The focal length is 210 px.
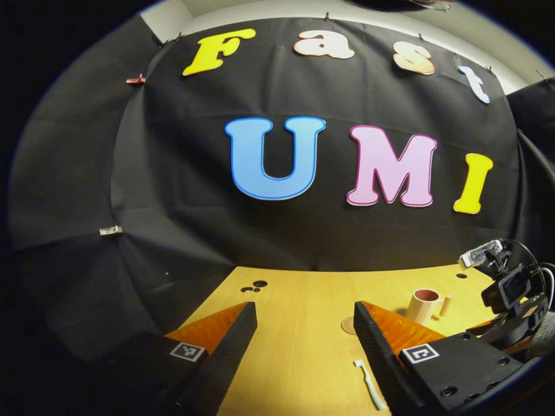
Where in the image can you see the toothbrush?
[369,385]

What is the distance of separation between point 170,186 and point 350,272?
2.737 ft

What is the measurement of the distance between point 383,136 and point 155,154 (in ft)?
2.798

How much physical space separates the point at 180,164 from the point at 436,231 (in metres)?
1.077

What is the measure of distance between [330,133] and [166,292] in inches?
37.06

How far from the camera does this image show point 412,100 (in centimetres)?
53.3

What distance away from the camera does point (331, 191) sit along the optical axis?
680 millimetres

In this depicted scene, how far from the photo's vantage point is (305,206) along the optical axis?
715 mm

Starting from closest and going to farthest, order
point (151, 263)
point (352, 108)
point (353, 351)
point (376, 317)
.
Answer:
1. point (376, 317)
2. point (353, 351)
3. point (352, 108)
4. point (151, 263)

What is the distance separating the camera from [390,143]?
0.600 metres

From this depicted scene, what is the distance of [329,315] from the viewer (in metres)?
0.490

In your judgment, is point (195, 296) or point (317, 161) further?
point (195, 296)

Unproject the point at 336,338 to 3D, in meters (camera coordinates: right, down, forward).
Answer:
(0.133, 0.365, 0.384)

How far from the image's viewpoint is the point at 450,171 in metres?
0.574

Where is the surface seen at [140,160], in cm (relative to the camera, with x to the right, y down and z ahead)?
(-55.1, -21.6, 64.7)

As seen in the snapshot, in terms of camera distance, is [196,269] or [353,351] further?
[196,269]

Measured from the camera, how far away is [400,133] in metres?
0.581

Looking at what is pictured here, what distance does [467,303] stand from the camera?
379 millimetres
